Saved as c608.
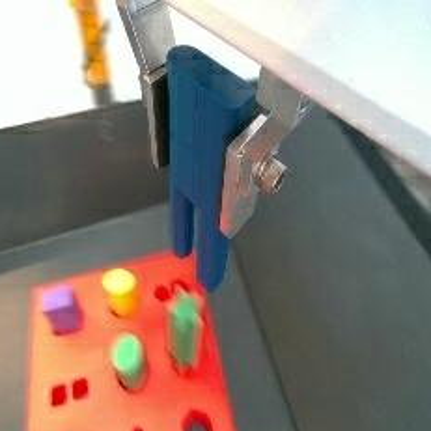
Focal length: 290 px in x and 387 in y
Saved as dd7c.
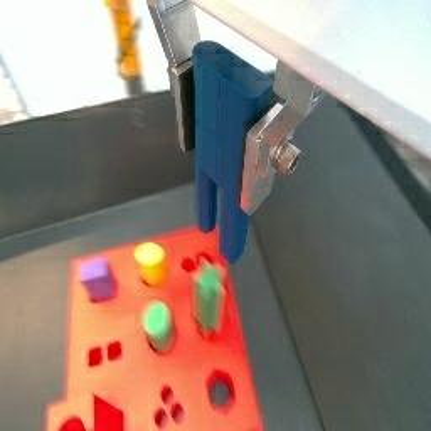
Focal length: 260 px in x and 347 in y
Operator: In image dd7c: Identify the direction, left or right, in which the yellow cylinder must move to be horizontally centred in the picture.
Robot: right
